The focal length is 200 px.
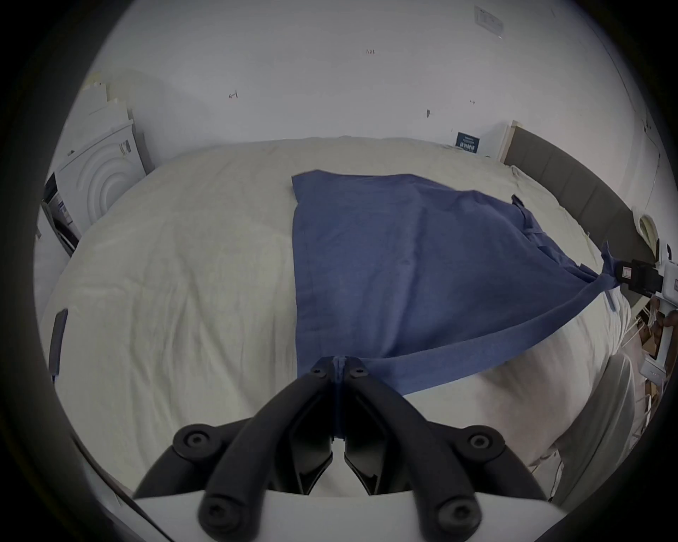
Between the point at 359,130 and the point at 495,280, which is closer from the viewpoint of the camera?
the point at 495,280

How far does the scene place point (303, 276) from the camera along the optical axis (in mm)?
245

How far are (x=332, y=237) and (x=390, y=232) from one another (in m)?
0.086

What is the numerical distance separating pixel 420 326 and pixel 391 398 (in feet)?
0.472

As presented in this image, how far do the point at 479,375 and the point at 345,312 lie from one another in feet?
0.568

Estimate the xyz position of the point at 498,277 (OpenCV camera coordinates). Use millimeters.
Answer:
(237, 9, 237)

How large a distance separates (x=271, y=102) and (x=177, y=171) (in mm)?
539

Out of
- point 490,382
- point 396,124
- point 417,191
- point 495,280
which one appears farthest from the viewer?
point 396,124

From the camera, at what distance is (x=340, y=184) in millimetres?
365

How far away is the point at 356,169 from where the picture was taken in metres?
0.486

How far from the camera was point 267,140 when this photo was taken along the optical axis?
2.728 feet

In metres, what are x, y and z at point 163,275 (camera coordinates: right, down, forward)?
(-0.272, 0.006, 0.231)

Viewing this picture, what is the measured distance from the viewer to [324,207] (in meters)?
0.323

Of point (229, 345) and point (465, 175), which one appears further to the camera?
point (465, 175)

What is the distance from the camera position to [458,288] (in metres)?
0.229

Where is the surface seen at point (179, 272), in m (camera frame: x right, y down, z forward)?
(-0.240, 0.001, 0.237)

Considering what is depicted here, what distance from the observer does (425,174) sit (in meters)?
0.505

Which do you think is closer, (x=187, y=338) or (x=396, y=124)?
(x=187, y=338)

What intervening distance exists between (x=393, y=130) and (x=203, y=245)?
40.64 inches

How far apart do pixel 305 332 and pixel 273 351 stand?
4.0 cm

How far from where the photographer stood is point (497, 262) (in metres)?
0.258

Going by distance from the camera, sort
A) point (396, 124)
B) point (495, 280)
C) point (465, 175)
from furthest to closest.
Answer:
point (396, 124), point (465, 175), point (495, 280)

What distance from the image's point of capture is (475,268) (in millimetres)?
251
